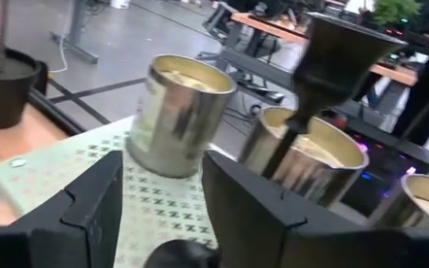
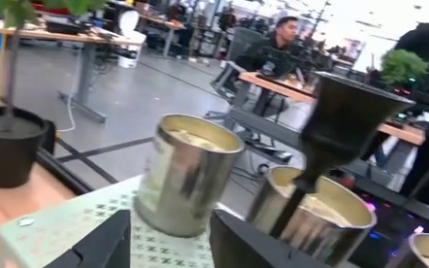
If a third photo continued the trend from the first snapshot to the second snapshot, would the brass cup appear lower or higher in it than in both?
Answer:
Lower.
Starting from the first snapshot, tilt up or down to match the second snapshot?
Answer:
Up.
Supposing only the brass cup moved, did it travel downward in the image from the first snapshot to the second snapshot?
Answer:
Yes.
